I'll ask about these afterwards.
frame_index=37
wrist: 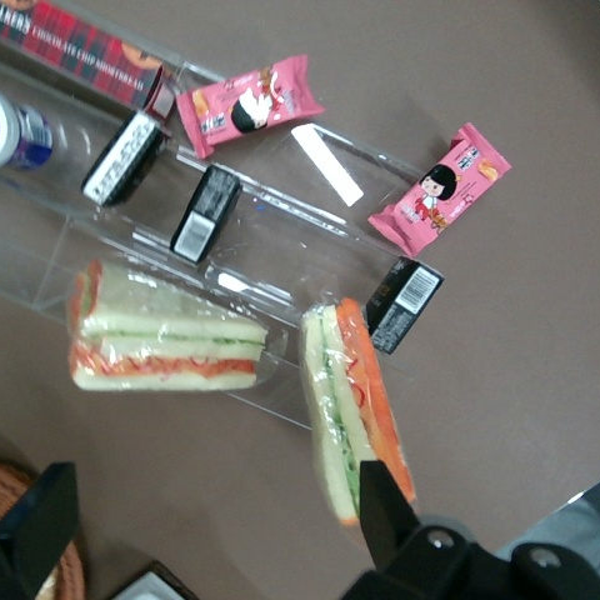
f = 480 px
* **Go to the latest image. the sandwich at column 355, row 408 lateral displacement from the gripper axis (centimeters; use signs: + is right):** +7.5
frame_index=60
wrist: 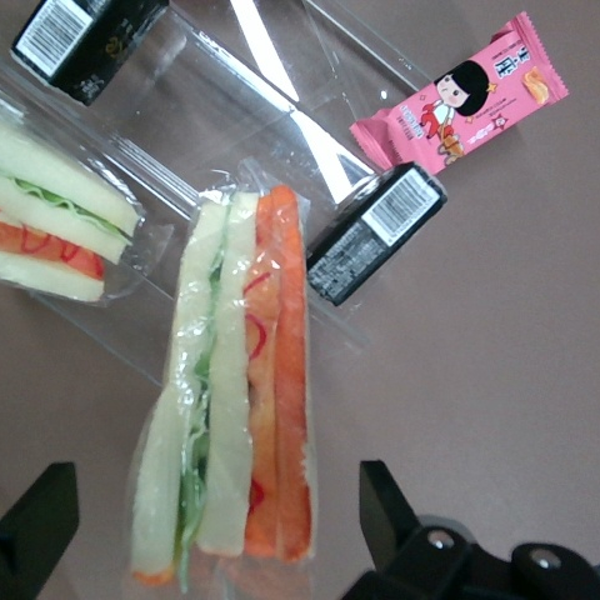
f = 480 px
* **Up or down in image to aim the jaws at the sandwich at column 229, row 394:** up
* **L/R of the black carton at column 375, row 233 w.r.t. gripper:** right
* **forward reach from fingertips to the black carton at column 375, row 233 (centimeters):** 8.1
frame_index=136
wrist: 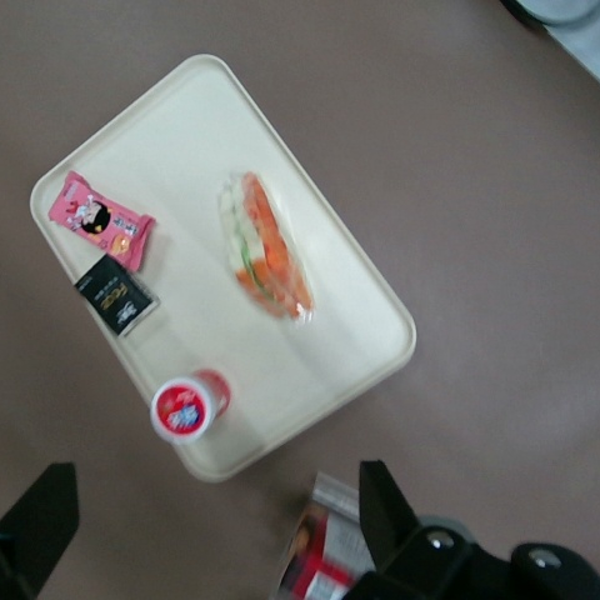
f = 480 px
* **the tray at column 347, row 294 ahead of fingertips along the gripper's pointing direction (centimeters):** 32.4
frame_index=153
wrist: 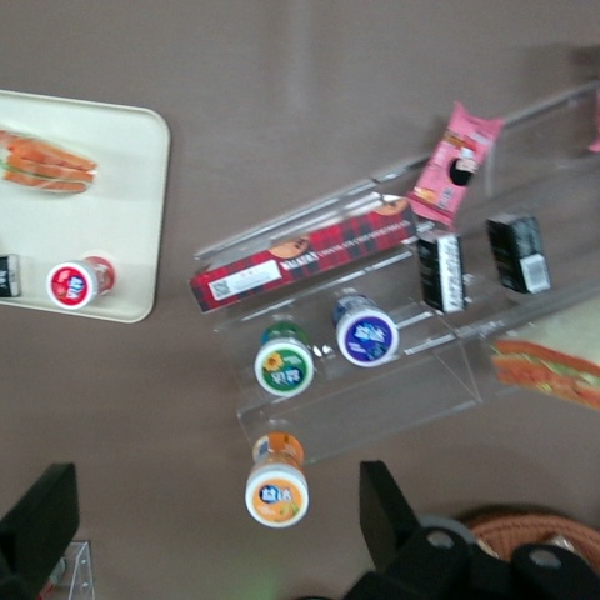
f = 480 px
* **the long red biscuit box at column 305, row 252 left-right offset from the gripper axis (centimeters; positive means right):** +6.1
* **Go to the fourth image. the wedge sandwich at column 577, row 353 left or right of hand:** right
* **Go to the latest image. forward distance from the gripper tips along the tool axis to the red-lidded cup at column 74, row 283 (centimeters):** 39.4
